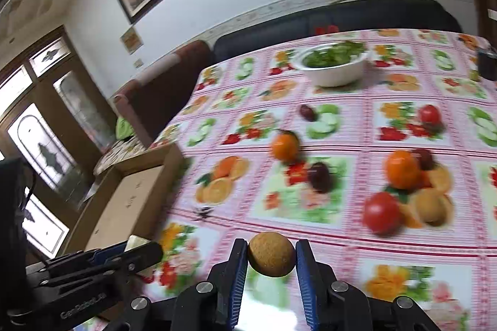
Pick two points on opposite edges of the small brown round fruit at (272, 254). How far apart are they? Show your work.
Physical span ~ 2.4 cm
Endpoints: (272, 231), (272, 277)
Apparent span = 277 - 231 = 46 px
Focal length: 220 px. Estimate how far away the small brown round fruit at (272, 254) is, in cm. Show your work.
Depth = focal length * physical span / apparent span = 220 * 2.4 / 46 = 11.5 cm
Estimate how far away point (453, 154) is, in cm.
18.2
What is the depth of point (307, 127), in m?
0.305
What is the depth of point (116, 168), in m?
0.405
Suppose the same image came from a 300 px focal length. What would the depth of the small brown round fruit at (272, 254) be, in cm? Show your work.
Depth = focal length * physical span / apparent span = 300 * 2.4 / 46 = 15.7 cm
